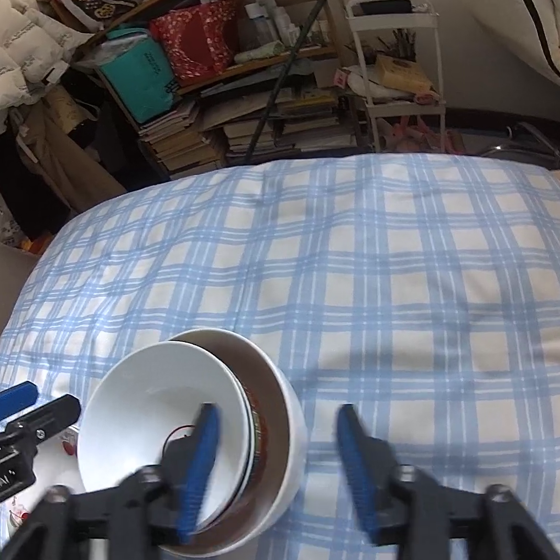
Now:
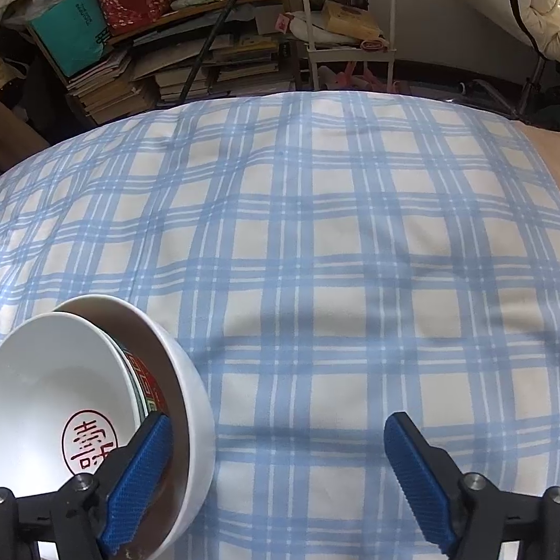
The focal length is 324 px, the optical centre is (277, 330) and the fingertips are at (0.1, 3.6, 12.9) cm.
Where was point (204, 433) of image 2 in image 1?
[299, 449]
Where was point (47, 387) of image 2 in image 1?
[157, 403]
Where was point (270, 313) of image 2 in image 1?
[358, 351]
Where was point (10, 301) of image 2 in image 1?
[108, 329]
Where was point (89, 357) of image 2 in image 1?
[202, 380]
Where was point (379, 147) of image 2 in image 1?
[441, 209]
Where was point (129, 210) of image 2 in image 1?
[227, 258]
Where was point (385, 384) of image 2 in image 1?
[448, 409]
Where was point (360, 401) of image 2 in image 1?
[429, 422]
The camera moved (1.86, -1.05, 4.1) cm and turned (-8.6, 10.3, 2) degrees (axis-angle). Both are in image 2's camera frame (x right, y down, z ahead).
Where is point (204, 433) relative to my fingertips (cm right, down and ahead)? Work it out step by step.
In image 1: (299, 449)
Lens distortion: too large to triangulate
Depth: about 12.2 cm
Right of the camera: about -2.9 cm
Down from the camera: about 4.1 cm
Offset = (right, down, depth) - fingertips = (-2.9, 4.1, 12.2) - (0.1, 3.6, 12.9) = (-3.0, 0.5, -0.7) cm
Between the fingers? maybe
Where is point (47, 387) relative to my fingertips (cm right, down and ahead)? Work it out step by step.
In image 1: (157, 403)
Lens distortion: too large to triangulate
Depth: about 14.2 cm
Right of the camera: about -12.5 cm
Down from the camera: about 3.1 cm
Offset = (right, down, depth) - fingertips = (-12.5, 3.1, 14.2) - (0.1, 3.6, 12.9) = (-12.6, -0.5, 1.3) cm
Between the fingers? no
